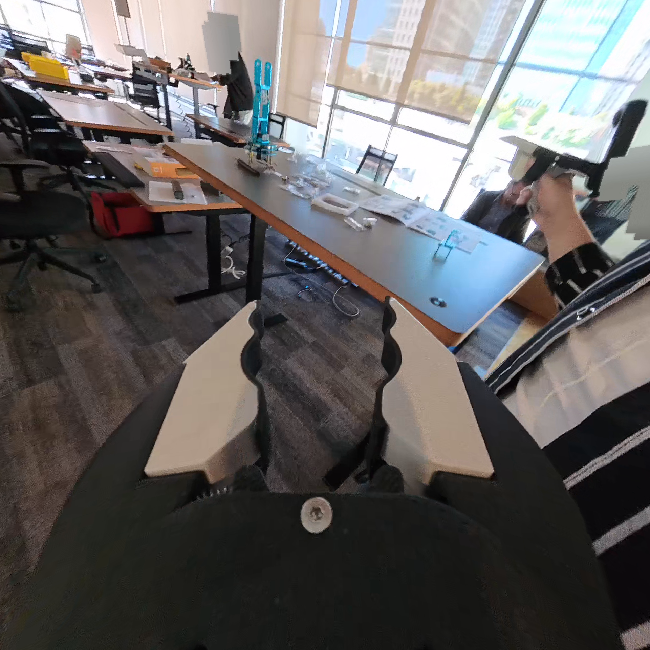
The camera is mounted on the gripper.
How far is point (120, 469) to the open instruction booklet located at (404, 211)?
Approximately 103.5 cm

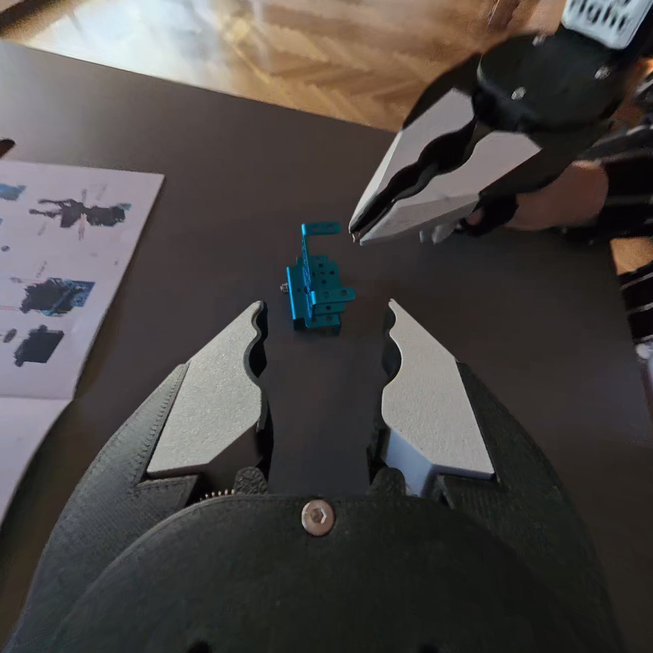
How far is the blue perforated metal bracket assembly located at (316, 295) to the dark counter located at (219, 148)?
Approximately 23.4 cm

